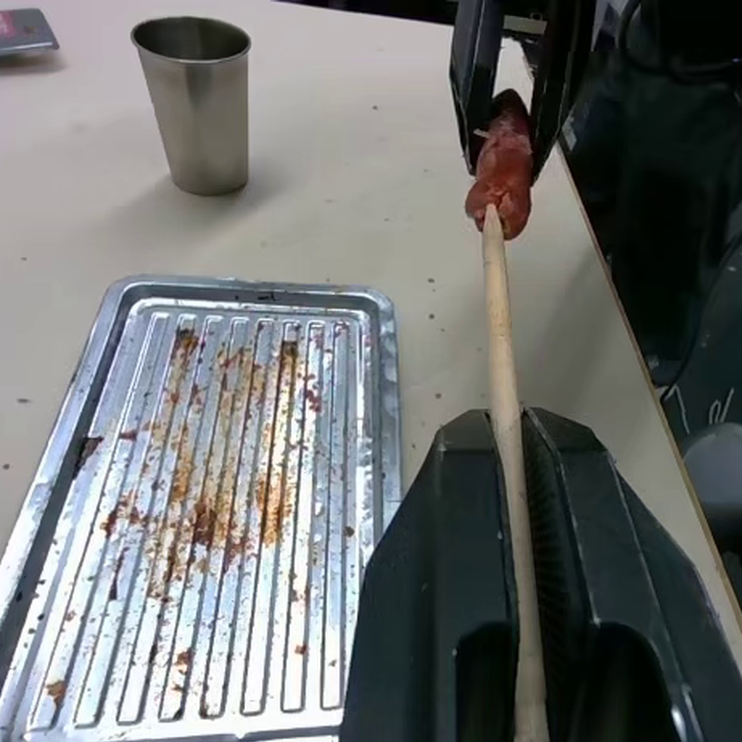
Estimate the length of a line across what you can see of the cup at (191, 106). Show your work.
Physical size ≈ 5.2 cm
Edges: (153, 106), (247, 106)
Apparent size = 247 − 153 = 94 px
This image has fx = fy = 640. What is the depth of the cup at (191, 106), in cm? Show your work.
Depth = focal length × physical size ÷ apparent size = 640 × 5.2 ÷ 94 = 35.4 cm
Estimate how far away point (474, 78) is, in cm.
18.8
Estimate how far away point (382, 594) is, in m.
0.064
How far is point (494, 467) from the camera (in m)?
0.075
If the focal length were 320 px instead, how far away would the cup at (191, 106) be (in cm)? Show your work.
Depth = focal length × physical size ÷ apparent size = 320 × 5.2 ÷ 94 = 17.7 cm
